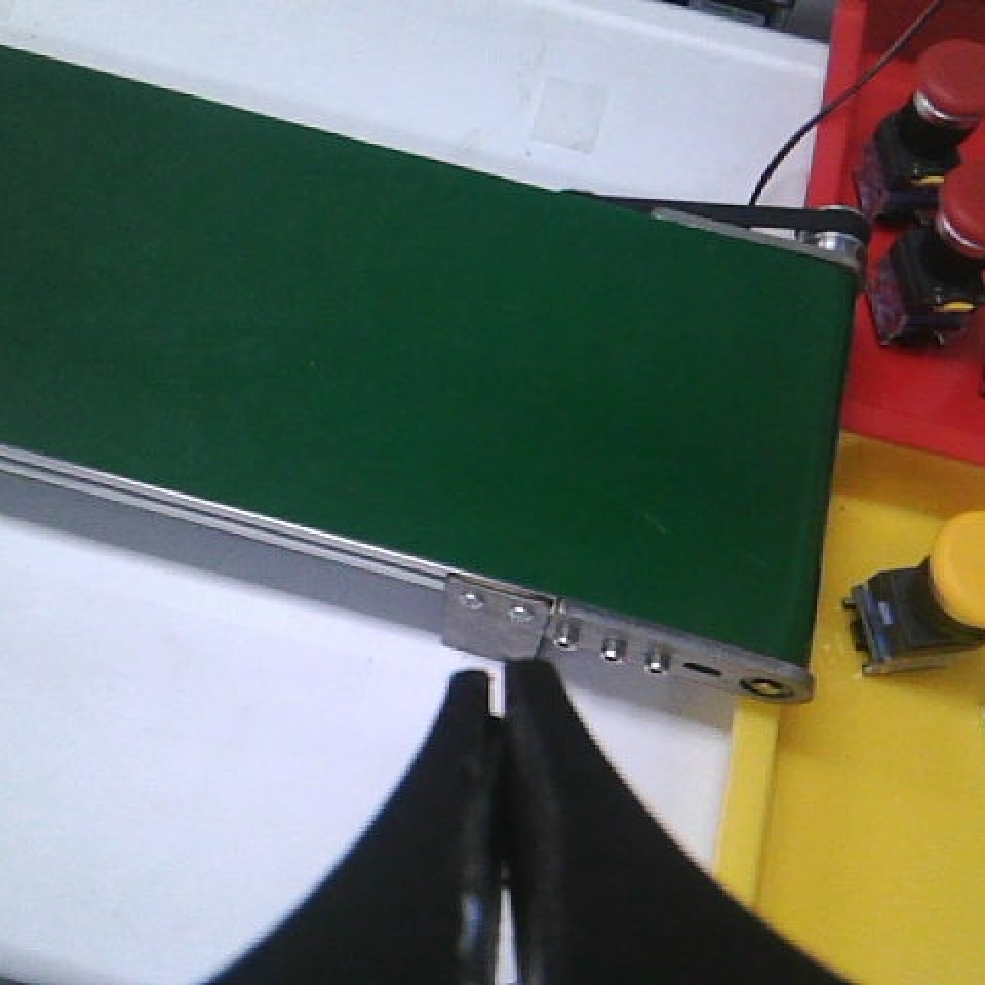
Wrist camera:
Centering the tool tip on the yellow tray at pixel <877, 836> calls for a sideways translation of 0.125 m to the right.
Centering the tool tip on the red button at pixel <963, 76> calls for a sideways translation of 0.176 m to the right.
Along where the gripper points, the separation between its tips and the red button at pixel <963, 76> is 0.326 m.
On the wrist cam picture, the red button at pixel <963, 76> is away from where the fingers aim, vertically, by 0.075 m up.
